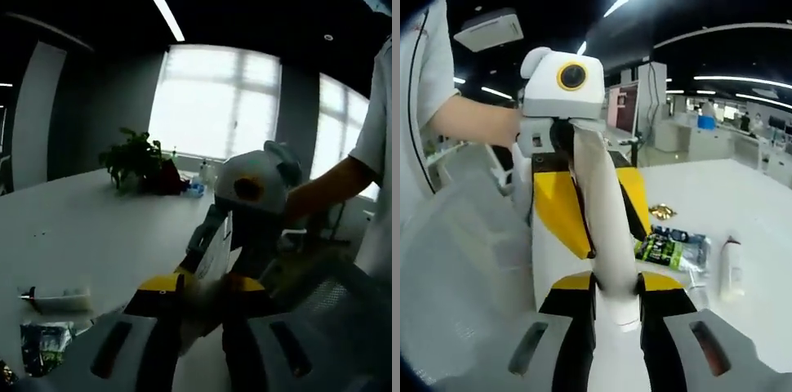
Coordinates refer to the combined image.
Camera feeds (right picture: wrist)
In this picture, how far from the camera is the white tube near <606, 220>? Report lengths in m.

It's 0.080 m away.

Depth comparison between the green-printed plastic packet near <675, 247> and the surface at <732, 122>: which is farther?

The surface at <732, 122> is the more distant one.

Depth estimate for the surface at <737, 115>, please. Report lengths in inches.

130.3 in or so.

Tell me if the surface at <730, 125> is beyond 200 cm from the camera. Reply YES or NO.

YES

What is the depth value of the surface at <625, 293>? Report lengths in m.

Close to 0.088 m.

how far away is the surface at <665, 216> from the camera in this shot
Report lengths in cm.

Somewhere near 41.8 cm.

